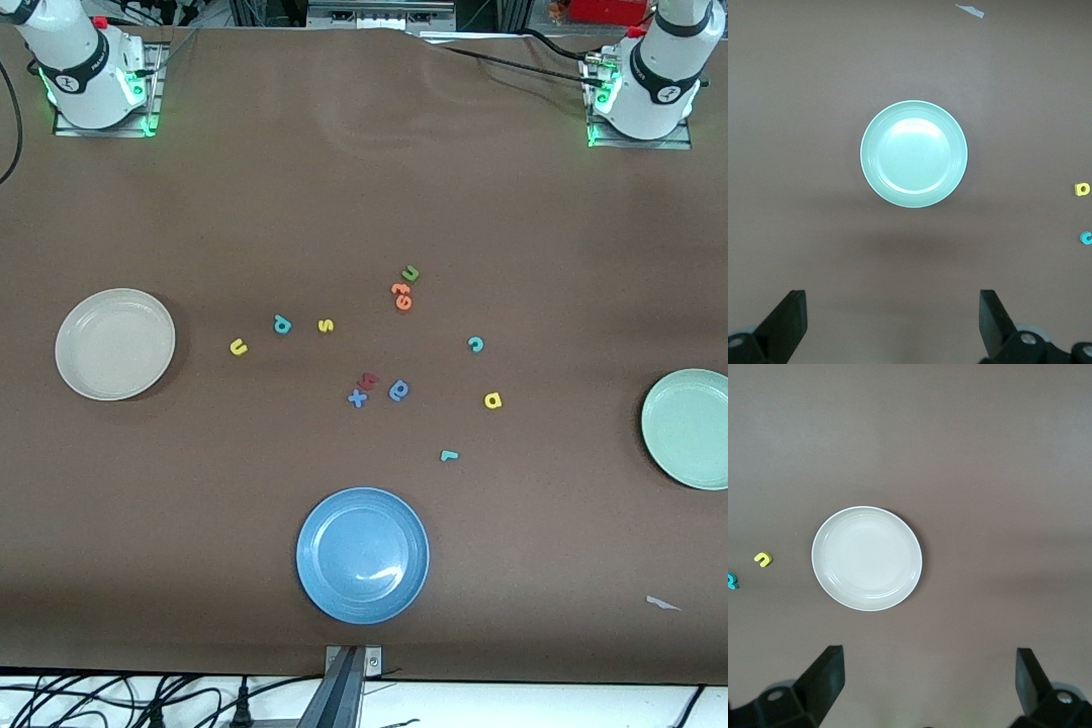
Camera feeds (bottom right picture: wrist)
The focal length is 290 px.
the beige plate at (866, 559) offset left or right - left 14.5 centimeters
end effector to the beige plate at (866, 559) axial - 39.1 centimeters
